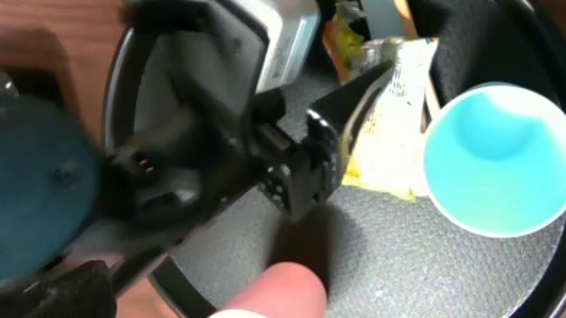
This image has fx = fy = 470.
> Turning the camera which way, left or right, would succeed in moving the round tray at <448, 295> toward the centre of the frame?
Right.
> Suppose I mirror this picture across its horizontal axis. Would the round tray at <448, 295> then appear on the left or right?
Right.
